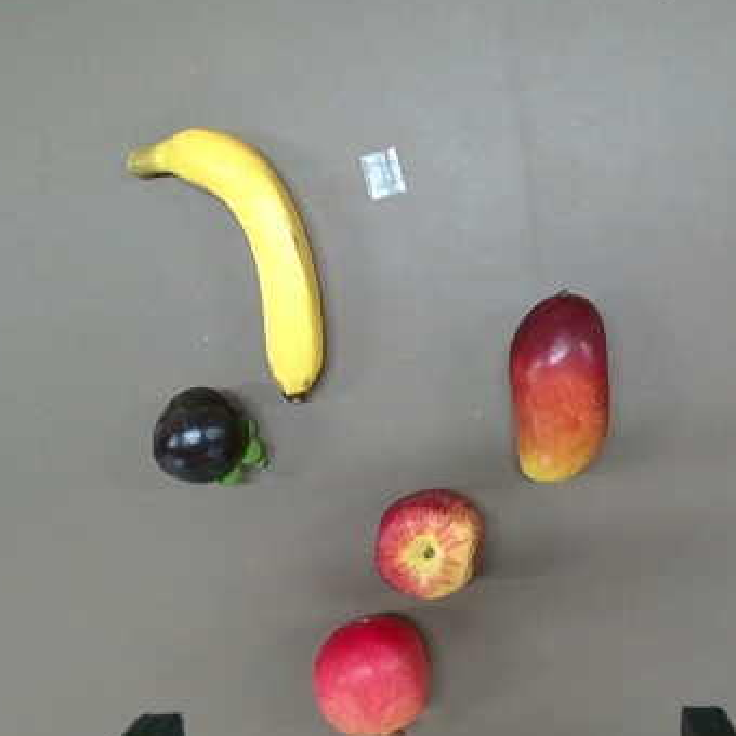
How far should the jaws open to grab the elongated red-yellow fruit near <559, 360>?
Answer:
5.8 centimeters
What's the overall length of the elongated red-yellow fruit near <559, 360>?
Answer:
11.6 centimeters
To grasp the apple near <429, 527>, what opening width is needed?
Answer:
6.4 centimeters
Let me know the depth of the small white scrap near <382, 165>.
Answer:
54.4 centimeters
